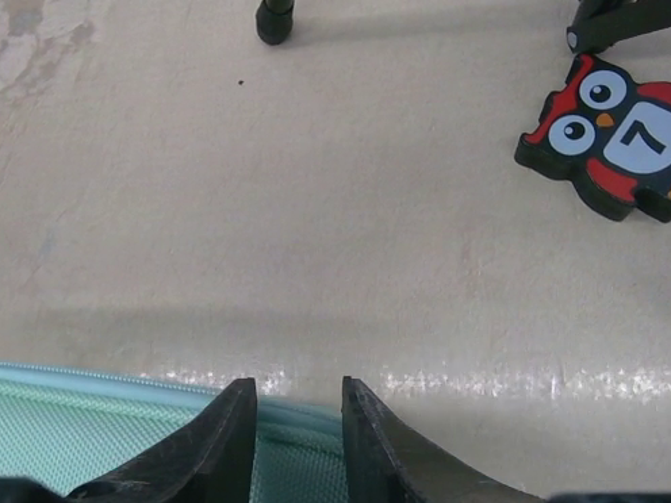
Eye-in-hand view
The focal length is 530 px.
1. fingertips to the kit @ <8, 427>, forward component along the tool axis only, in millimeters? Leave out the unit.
8
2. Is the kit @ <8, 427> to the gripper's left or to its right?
left
